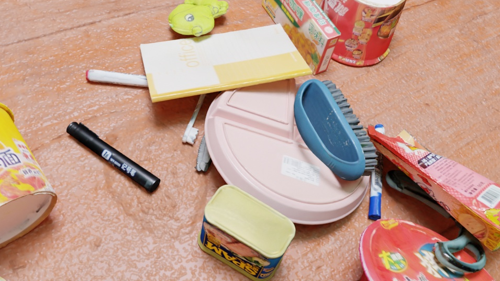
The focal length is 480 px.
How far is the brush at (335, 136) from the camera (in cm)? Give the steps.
Edges: (303, 82), (360, 177)
True size parallel to the image plane ≈ 13.4 cm
Size in pixels = sqrt((360 - 303)^2 + (177 - 82)^2) = 111 px
Depth = focal length * true size / size in pixels = 480 * 13.4 / 111 = 57.9 cm
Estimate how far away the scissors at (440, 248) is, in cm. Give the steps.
Edges: (385, 174), (481, 269)
True size parallel to the image plane ≈ 16.8 cm
Size in pixels = sqrt((481 - 385)^2 + (269 - 174)^2) = 135 px
Depth = focal length * true size / size in pixels = 480 * 16.8 / 135 = 59.7 cm
